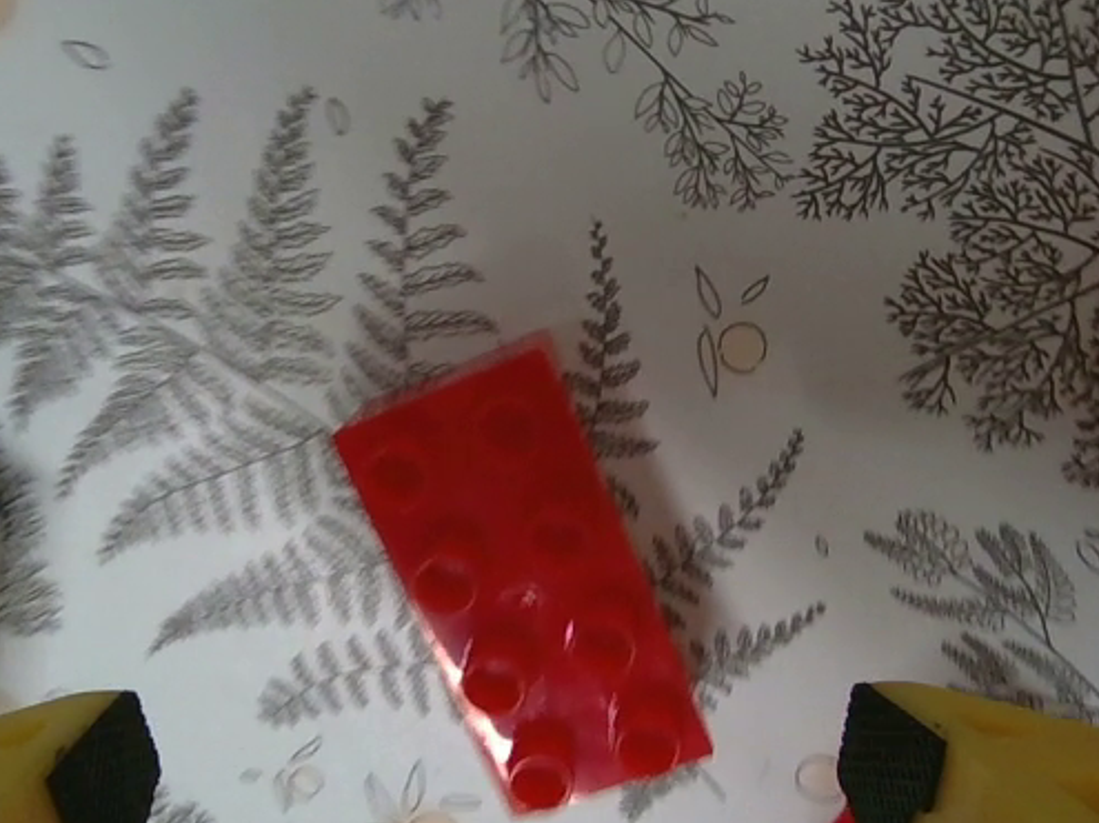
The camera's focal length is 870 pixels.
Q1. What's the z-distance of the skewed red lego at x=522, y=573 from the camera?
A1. about 0.117 m

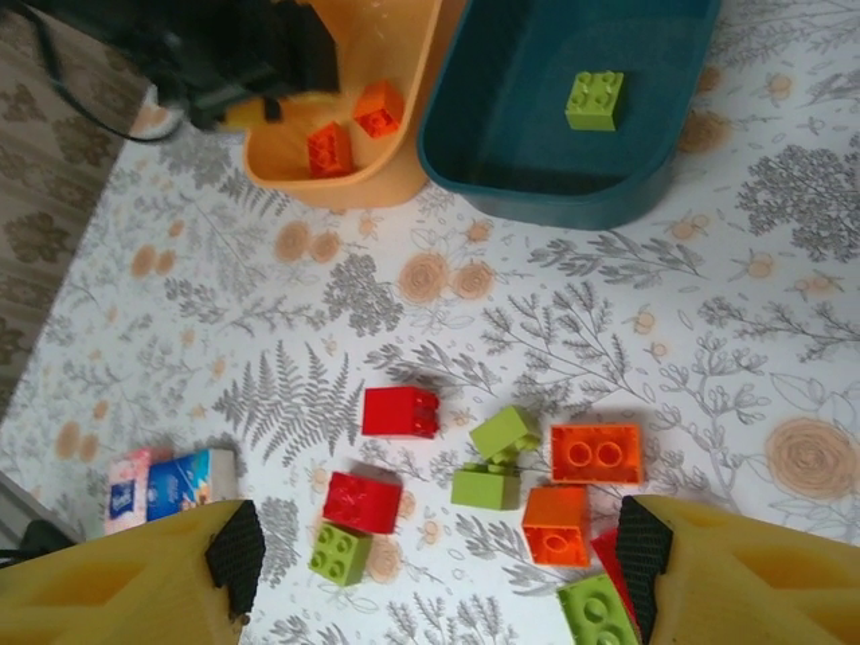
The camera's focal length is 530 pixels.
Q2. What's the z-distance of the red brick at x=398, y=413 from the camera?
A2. about 0.337 m

